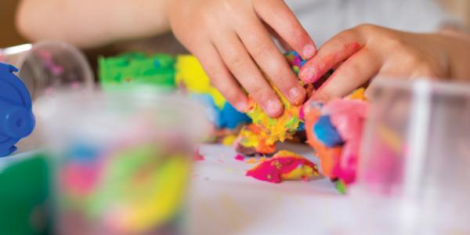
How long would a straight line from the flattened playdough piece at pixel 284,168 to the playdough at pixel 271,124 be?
4.9 cm
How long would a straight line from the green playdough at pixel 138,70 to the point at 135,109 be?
29.2 cm
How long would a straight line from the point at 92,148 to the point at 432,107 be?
14.8 cm
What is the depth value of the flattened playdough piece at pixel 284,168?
44.6 cm
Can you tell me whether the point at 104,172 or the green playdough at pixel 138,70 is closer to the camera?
The point at 104,172
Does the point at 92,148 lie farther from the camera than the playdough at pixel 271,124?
No
